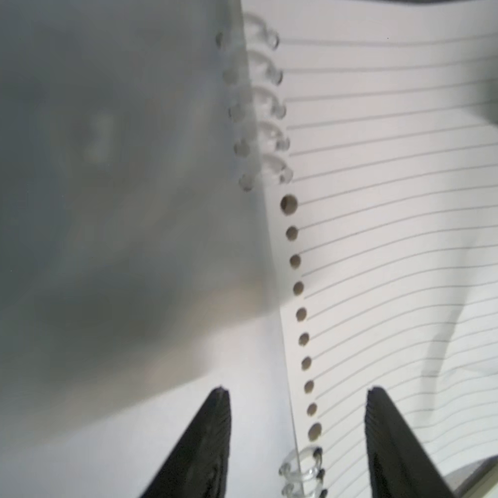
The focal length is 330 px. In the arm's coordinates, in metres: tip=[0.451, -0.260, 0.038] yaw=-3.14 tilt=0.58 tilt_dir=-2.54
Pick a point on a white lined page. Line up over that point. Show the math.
White lined page: at (433, 245)
Spot straight below the gripper: (256, 343)
Error right in the picture: about 0.086 m
Error up in the picture: about 0.025 m
Picture right, in the arm's axes = (cos(yaw), sin(yaw)) = (cos(-3.14), sin(-3.14)) = (-1.000, -0.002)
Picture up, in the arm's axes = (-sin(yaw), cos(yaw)) = (0.002, -1.000)
Move = error right * picture right + error up * picture up = 0.086 * (-1.000, -0.002) + 0.025 * (0.002, -1.000) = (-0.086, -0.025) m
Target = tip + move = (0.451, -0.260) + (-0.086, -0.025) = (0.365, -0.285) m
Distance to move = sqrt((-0.086)^2 + (-0.025)^2) = 0.090 m
Lined up before the move (within 0.02 m)? 0.090 >= 0.02, so no
